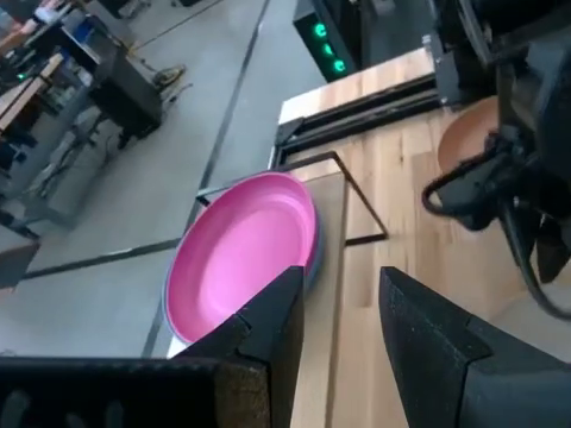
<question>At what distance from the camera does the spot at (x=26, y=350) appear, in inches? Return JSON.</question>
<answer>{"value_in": 99.9}</answer>
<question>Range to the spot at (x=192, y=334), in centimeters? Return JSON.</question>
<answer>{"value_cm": 37.7}</answer>
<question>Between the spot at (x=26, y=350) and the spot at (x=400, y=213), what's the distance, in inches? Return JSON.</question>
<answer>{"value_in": 111.2}</answer>
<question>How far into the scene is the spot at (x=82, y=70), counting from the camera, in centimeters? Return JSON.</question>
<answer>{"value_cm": 377.6}</answer>
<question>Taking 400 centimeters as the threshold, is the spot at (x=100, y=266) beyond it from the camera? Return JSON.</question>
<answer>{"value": false}</answer>
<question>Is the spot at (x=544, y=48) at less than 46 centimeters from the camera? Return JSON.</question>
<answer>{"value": true}</answer>
